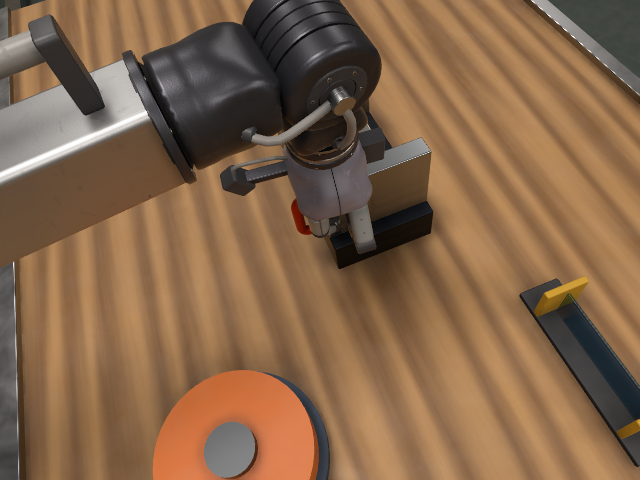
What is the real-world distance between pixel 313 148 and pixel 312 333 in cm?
29.9

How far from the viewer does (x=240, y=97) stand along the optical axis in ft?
0.903

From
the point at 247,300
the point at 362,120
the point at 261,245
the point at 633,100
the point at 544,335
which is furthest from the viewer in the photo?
the point at 633,100

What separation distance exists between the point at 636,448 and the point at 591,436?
38 millimetres

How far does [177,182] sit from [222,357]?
0.336 m

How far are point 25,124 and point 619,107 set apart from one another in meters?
0.756

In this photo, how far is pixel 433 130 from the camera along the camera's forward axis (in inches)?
29.14

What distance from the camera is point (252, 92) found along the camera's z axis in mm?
276

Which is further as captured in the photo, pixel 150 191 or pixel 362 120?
pixel 362 120

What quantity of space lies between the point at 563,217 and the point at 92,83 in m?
0.572

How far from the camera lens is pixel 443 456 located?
50.4 centimetres

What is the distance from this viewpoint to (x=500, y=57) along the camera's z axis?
807mm

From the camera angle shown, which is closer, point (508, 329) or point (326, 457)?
point (326, 457)

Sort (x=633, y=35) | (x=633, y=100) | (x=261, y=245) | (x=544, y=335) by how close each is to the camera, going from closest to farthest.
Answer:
(x=544, y=335), (x=261, y=245), (x=633, y=100), (x=633, y=35)

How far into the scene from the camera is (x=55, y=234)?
29.1cm

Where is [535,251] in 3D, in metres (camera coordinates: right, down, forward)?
(0.266, 0.014, 0.614)

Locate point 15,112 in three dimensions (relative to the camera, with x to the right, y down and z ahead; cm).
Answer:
(-16.8, -7.1, 27.5)

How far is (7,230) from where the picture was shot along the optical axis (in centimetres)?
27.3

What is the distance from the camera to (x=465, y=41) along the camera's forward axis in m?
0.838

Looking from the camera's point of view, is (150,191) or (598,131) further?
(598,131)

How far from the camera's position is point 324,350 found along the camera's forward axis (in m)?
0.579

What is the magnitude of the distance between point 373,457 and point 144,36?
0.858m

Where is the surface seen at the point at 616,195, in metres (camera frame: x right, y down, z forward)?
(0.383, -0.057, 0.642)
